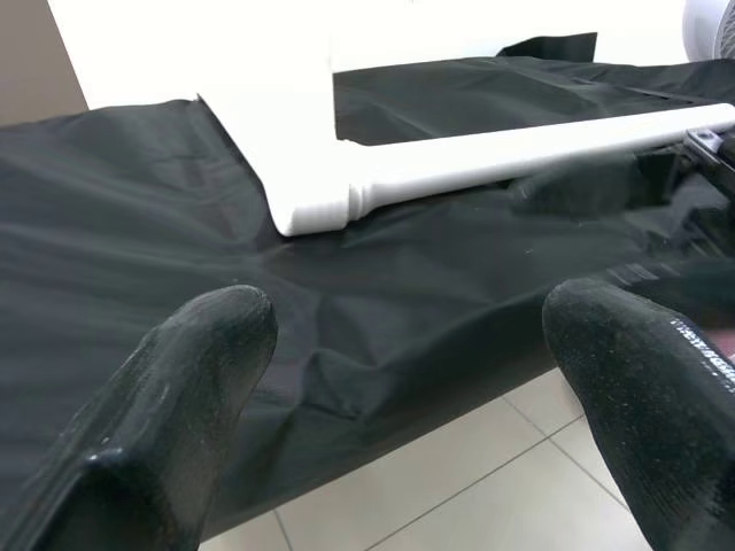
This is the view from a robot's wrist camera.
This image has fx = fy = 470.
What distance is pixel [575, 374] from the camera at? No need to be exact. Roughly 9 centimeters
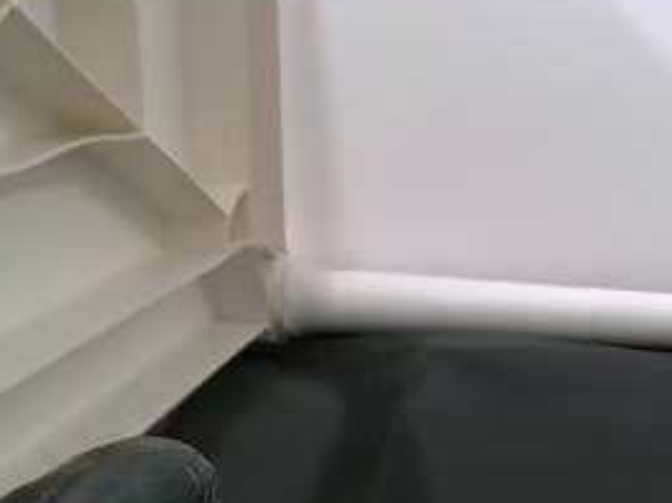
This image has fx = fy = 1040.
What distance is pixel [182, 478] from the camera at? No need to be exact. Roughly 9 centimeters
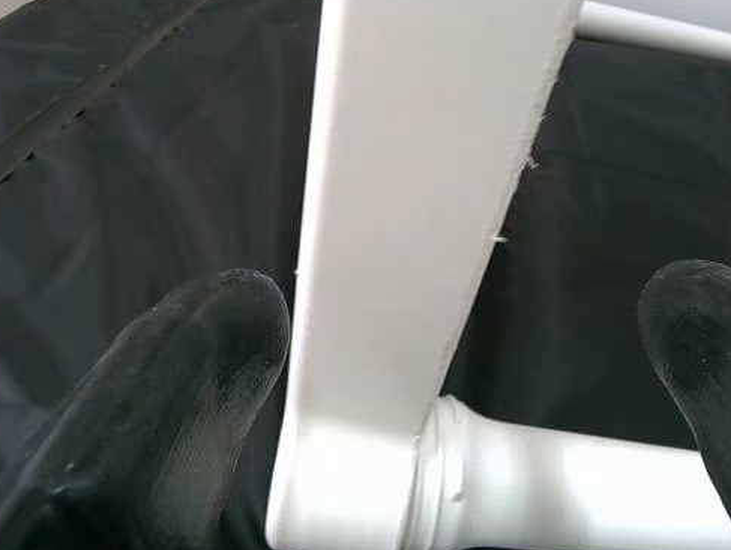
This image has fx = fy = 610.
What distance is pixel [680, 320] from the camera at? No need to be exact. Roughly 9 centimeters
